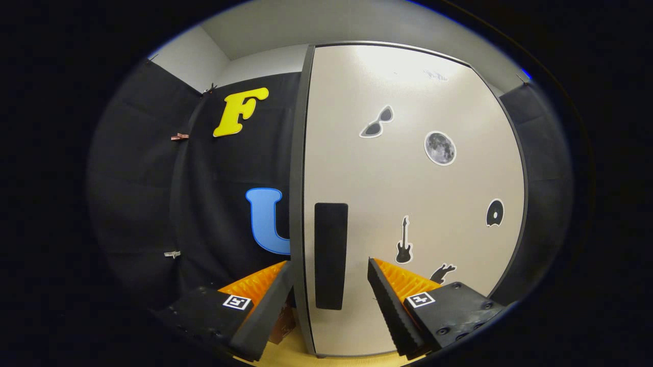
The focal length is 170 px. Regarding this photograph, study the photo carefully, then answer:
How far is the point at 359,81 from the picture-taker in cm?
17.8

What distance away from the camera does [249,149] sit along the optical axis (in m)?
0.629

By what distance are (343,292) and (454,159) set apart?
220 millimetres

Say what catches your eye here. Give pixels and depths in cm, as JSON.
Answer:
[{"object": "cabinet door", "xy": [408, 193], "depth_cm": 16.2}, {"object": "moon", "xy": [440, 147], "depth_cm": 16.0}, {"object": "guitar", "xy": [403, 240], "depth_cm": 15.8}]

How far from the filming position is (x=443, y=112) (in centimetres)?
16.2

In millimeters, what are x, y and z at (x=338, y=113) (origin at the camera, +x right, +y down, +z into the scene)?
(9, -102, 177)

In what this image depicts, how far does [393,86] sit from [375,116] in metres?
0.071

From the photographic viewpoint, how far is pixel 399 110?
16.9cm

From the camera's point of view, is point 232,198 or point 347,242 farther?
point 232,198

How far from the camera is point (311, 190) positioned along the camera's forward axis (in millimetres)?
171

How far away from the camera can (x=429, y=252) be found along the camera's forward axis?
15.4cm

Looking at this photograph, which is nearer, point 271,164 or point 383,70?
point 383,70

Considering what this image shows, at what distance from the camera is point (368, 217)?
16.4 cm

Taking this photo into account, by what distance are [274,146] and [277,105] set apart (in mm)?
239

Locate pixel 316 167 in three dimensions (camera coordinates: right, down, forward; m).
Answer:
(-0.015, -0.027, 0.174)

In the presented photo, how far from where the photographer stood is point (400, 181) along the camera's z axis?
163mm

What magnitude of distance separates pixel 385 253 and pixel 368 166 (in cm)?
10.7
